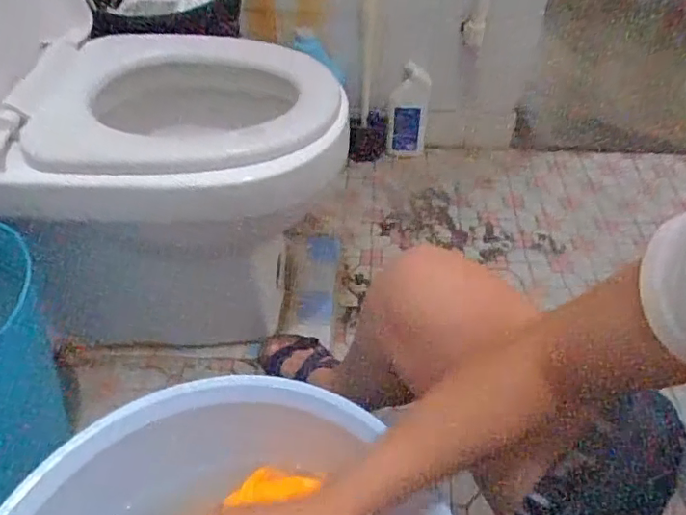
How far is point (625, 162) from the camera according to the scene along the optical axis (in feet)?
4.404

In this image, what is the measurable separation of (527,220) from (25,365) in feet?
3.219

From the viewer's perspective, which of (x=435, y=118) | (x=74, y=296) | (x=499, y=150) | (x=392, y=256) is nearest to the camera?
(x=74, y=296)

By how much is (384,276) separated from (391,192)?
0.282 meters

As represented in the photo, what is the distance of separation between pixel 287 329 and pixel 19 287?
0.422 meters

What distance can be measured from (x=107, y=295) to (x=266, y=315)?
273 millimetres

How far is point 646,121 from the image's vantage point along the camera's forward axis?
4.971 feet

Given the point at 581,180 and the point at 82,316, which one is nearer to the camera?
the point at 82,316

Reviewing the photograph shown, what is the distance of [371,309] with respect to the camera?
101.6 centimetres

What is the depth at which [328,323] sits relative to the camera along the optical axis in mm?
975

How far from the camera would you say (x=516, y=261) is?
3.648 feet

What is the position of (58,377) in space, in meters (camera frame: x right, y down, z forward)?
(-0.464, 0.196, 0.902)

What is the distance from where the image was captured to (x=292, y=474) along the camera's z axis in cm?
56.8

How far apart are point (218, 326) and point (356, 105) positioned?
608 mm

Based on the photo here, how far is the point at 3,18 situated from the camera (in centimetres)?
77.4

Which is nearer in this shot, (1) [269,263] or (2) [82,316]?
(2) [82,316]

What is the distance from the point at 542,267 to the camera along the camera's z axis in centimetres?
109.3

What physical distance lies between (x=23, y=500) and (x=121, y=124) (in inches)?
24.48

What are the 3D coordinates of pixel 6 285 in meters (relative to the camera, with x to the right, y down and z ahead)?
(-0.522, 0.044, 0.861)

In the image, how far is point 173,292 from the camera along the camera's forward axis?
95.9cm

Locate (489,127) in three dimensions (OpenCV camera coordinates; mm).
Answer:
(370, -326, 1360)

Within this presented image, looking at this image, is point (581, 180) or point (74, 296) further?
point (581, 180)

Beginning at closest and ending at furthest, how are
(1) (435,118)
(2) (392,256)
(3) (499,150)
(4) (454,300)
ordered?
(4) (454,300) < (2) (392,256) < (1) (435,118) < (3) (499,150)
